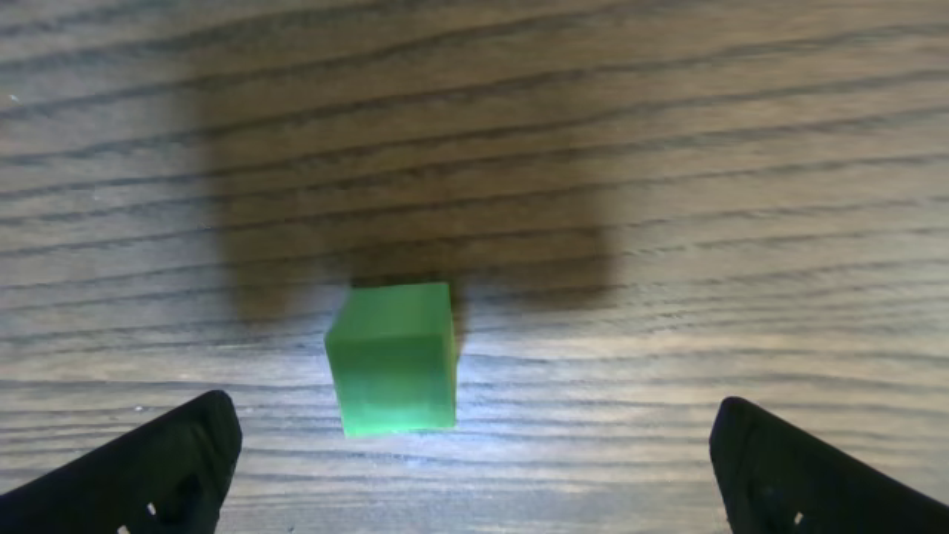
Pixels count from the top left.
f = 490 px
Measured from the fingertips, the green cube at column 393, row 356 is 22 mm away.
